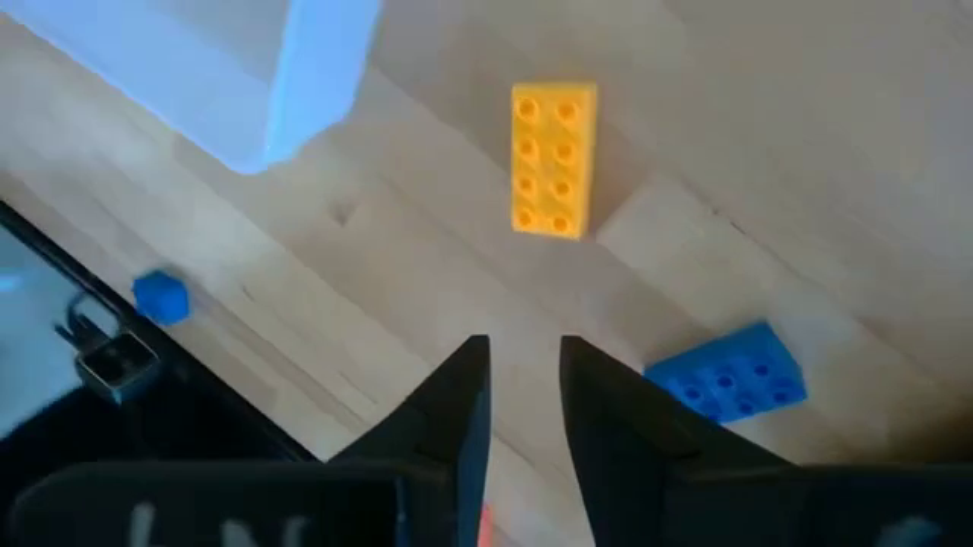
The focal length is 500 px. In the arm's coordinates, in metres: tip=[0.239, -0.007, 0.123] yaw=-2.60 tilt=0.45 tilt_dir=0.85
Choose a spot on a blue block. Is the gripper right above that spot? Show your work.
Blue block: pixel (728, 369)
Spot straight below the gripper: (644, 180)
Error right in the picture ≈ 0.053 m
Error up in the picture ≈ -0.081 m
Picture right, in the arm's axes = (cos(yaw), sin(yaw)) = (cos(-2.60), sin(-2.60)) = (-0.857, -0.516)
Picture up, in the arm's axes = (-sin(yaw), cos(yaw)) = (0.516, -0.857)
Move = error right * picture right + error up * picture up = 0.053 * (-0.857, -0.516) + (-0.081) * (0.516, -0.857) = (-0.087, 0.042) m
Target = tip + move = (0.239, -0.007) + (-0.087, 0.042) = (0.152, 0.035) m
Length of the move = sqrt((-0.087)^2 + 0.042^2) = 0.097 m
Lined up (within 0.02 m)? 0.097 >= 0.02, so no
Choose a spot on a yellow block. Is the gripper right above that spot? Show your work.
Yellow block: pixel (555, 158)
Spot straight below the gripper: (644, 180)
Error right in the picture ≈ -0.034 m
Error up in the picture ≈ 0.013 m
Picture right, in the arm's axes = (cos(yaw), sin(yaw)) = (cos(-2.60), sin(-2.60)) = (-0.857, -0.516)
Picture up, in the arm's axes = (-sin(yaw), cos(yaw)) = (0.516, -0.857)
Move = error right * picture right + error up * picture up = -0.034 * (-0.857, -0.516) + 0.013 * (0.516, -0.857) = (0.036, 0.006) m
Target = tip + move = (0.239, -0.007) + (0.036, 0.006) = (0.275, -0.001) m
Length of the move = sqrt(0.036^2 + 0.006^2) = 0.036 m
Lined up (within 0.02 m)? 0.036 >= 0.02, so no
